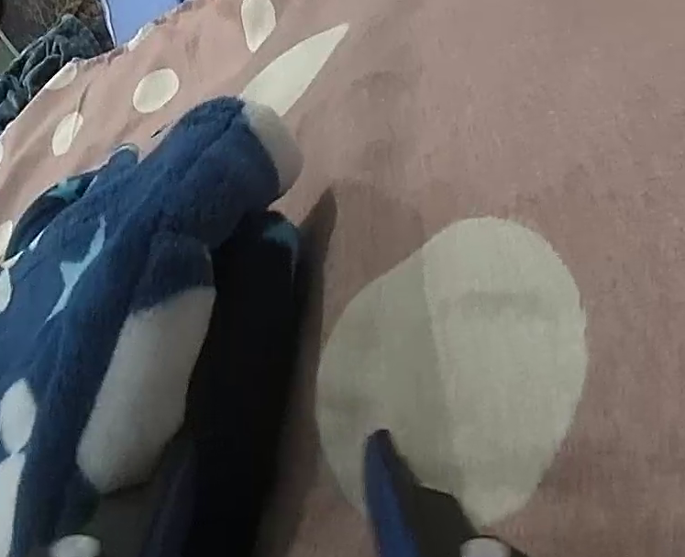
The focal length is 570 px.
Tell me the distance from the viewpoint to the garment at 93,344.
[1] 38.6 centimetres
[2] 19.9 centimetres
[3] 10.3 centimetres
3
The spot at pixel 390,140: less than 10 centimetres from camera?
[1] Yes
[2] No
2
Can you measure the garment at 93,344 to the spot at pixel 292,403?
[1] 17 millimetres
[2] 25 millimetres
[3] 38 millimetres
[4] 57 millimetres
4
